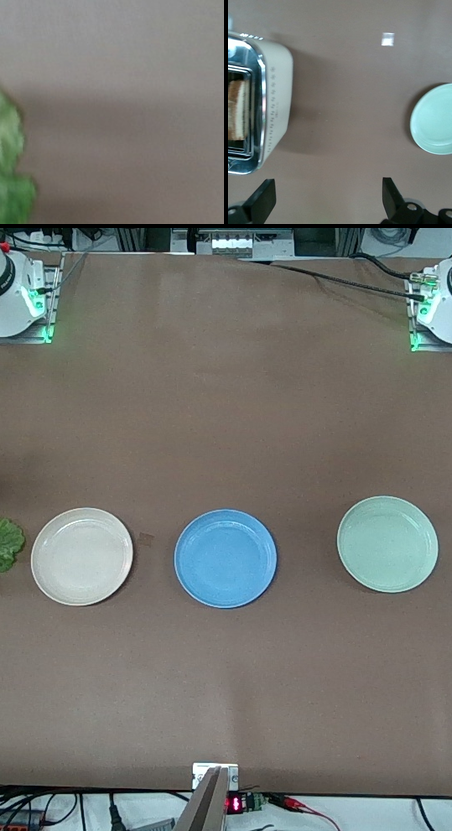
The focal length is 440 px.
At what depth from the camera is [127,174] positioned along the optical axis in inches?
15.79

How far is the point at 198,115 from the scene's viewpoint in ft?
1.319

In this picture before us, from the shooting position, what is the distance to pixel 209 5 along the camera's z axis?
1.280ft

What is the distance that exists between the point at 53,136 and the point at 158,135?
0.304 ft

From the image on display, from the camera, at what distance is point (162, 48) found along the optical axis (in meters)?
0.390

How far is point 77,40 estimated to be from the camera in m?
0.379

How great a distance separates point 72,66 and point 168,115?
3.70 inches

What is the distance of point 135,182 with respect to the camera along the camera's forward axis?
403mm

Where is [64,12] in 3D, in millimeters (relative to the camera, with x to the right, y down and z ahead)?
(-40, -81, 375)

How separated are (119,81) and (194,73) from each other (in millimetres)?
64

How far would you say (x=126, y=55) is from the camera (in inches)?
15.21

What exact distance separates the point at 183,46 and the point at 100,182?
13.6cm

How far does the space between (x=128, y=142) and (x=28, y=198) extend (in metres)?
0.103

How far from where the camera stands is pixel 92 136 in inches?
15.44

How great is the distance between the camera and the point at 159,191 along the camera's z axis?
1.336 ft

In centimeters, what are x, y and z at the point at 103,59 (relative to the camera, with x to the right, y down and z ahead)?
(-0.8, -4.3, 38.4)

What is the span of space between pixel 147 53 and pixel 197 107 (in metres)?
0.064

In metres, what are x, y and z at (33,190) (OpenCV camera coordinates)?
(-0.070, 0.070, 0.390)
